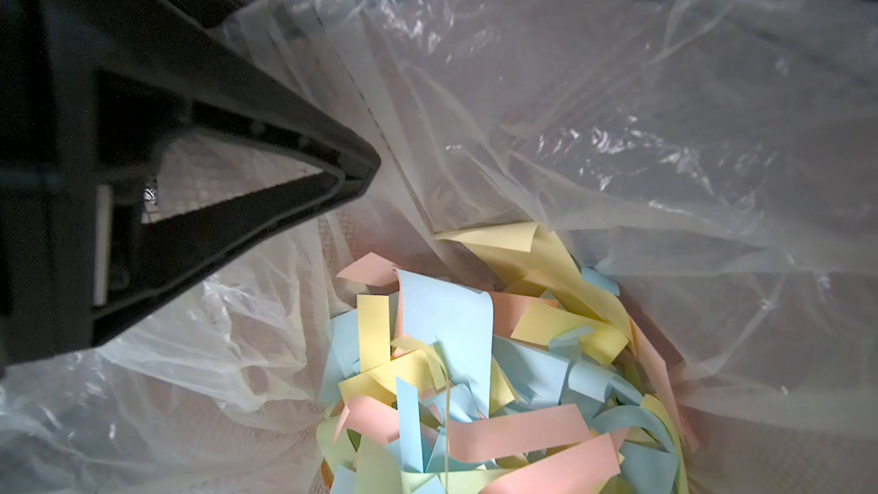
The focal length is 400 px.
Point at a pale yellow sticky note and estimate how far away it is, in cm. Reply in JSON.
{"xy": [545, 322], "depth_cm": 18.4}
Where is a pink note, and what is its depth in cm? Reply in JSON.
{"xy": [549, 427], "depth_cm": 18.2}
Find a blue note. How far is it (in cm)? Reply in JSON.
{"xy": [447, 317], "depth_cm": 18.5}
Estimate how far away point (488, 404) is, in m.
0.181
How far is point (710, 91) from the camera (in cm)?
8.0
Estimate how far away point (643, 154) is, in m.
0.096
